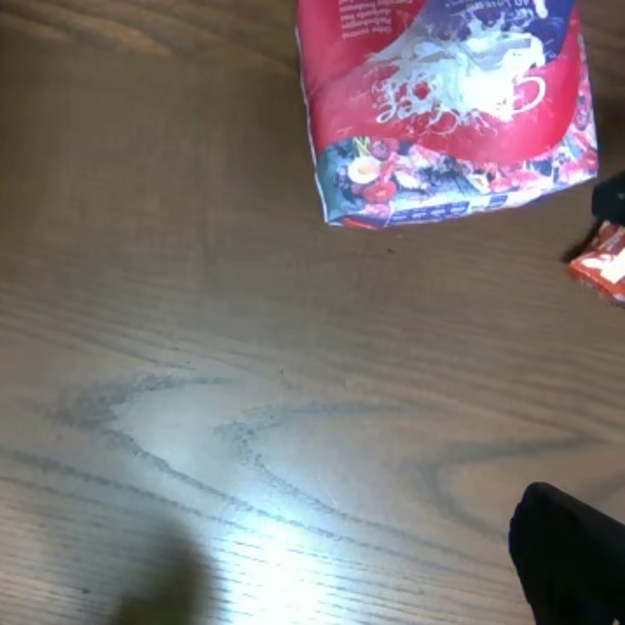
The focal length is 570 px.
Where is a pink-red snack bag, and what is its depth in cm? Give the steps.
Pixel: (449, 86)
Endpoints: (309, 118), (589, 84)
Size in the image = √((589 − 309)² + (118 − 84)²) = 282 px
True size ≈ 13.5 cm
Depth = focal length × true size ÷ size in the image = 570 × 13.5 ÷ 282 = 27.3 cm
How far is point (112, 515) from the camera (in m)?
0.349
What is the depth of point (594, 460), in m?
0.330
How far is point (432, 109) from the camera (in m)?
0.265
